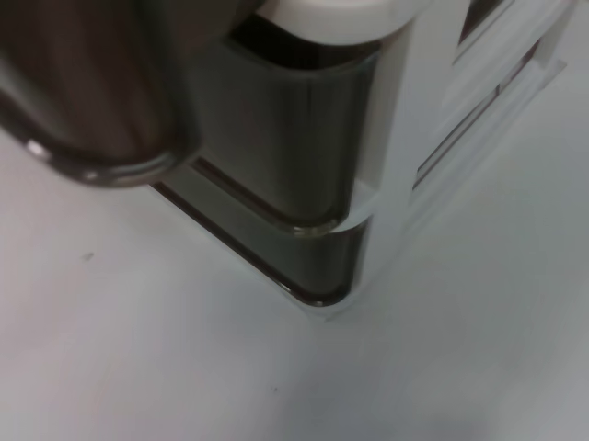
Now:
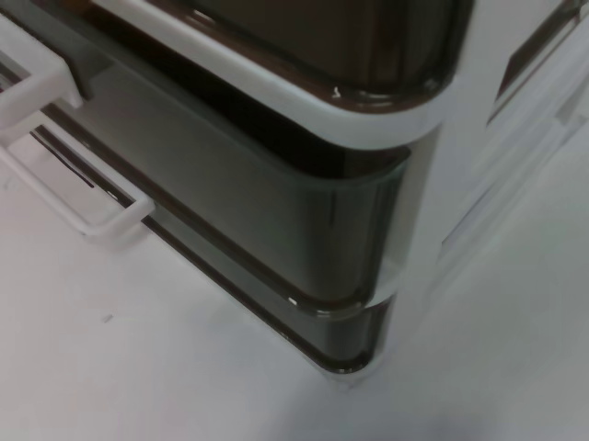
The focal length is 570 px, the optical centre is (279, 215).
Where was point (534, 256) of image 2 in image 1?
[509, 197]
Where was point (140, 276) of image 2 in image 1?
[120, 215]
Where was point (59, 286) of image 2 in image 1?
[39, 225]
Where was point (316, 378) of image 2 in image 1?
[294, 313]
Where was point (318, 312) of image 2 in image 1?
[295, 230]
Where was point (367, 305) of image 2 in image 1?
[342, 225]
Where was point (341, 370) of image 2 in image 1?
[319, 303]
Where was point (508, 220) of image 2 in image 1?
[485, 162]
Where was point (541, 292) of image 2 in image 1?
[516, 231]
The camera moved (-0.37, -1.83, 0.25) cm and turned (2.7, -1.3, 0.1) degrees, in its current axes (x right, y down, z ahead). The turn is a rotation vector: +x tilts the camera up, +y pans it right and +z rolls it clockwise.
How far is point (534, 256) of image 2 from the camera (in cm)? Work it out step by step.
Match in image 1: (509, 197)
Lens distortion: small
Corrected for the turn = (509, 197) rotated by (-2.7, 1.3, -0.1) degrees = (524, 223)
Parallax in y = 223 - 256 = -33 px
Pixels from centre = 223 - 215 = 8 px
Depth = (focal length · move down - pixels from centre · move ahead) / parallax = (570 · (-1.83) - 8 · 0.25) / (-33) = (-1043.1 - 2) / (-33) = -1045.1 / (-33) = 31.7 cm
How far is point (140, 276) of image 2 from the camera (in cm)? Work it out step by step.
Match in image 1: (120, 215)
Lens distortion: small
Corrected for the turn = (120, 215) rotated by (-2.7, 1.3, -0.1) degrees = (134, 242)
Parallax in y = 242 - 276 = -34 px
Pixels from centre = 242 - 215 = 27 px
Depth = (focal length · move down - pixels from centre · move ahead) / parallax = (570 · (-1.83) - 27 · 0.25) / (-34) = (-1043.1 - 6.75) / (-34) = -1049.85 / (-34) = 30.9 cm
